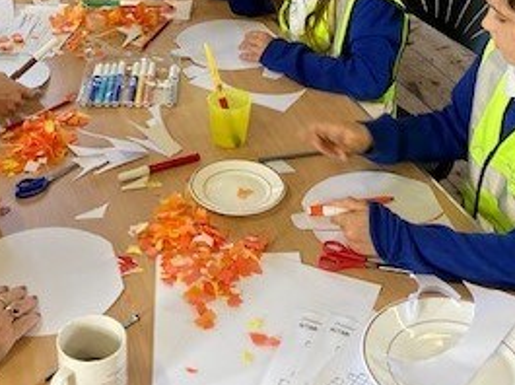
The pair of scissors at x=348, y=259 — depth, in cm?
205.9 centimeters
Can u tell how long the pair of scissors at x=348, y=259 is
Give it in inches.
4.9 inches
